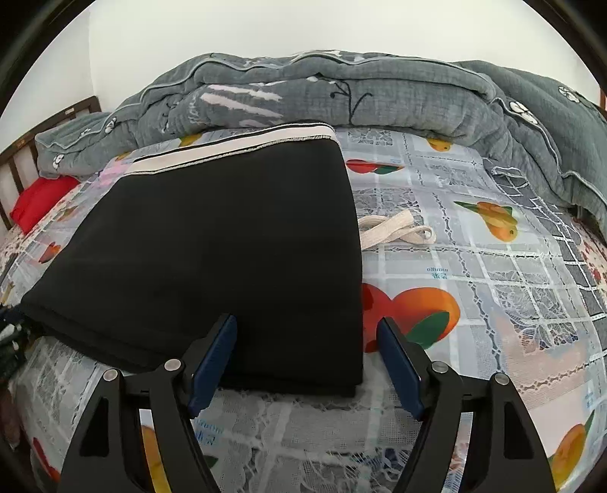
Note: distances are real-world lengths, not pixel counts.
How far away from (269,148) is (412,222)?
0.14 metres

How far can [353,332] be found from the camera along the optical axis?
100mm

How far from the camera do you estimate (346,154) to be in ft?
1.06

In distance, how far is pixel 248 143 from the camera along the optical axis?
0.21m

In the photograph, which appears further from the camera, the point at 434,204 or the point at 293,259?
the point at 434,204

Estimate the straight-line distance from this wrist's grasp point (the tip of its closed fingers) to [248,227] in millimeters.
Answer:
67

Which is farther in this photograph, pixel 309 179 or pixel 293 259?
pixel 309 179

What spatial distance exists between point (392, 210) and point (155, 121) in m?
0.58

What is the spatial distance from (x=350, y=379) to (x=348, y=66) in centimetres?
42.5

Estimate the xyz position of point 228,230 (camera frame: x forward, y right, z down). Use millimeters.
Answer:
(140, -49, -17)

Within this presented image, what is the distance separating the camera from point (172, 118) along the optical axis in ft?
1.29

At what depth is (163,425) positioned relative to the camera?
0.139 ft

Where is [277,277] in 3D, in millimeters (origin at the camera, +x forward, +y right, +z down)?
(118, -15, 10)

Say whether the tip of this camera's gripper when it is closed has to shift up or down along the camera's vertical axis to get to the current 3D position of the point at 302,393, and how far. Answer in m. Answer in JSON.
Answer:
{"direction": "down", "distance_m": 0.024}

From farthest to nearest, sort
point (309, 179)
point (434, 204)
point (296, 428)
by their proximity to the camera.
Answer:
point (434, 204) → point (309, 179) → point (296, 428)

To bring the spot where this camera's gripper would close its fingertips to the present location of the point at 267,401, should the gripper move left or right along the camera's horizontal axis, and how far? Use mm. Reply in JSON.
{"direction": "left", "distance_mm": 19}

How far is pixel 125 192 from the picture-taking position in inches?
8.40

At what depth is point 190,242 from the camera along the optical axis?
138 millimetres

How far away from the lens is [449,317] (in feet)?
0.39

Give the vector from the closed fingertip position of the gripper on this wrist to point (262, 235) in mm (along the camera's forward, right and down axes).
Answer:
(4, -27, -50)

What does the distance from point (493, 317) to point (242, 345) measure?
5.84 inches

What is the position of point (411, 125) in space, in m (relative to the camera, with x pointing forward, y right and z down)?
(0.328, 0.179, -0.229)

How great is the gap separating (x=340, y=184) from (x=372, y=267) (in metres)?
0.06

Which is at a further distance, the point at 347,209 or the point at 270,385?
the point at 347,209

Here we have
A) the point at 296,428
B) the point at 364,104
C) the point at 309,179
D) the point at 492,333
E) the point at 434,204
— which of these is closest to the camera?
the point at 296,428

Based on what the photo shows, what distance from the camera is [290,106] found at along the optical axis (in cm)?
33.2

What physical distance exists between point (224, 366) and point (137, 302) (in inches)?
3.11
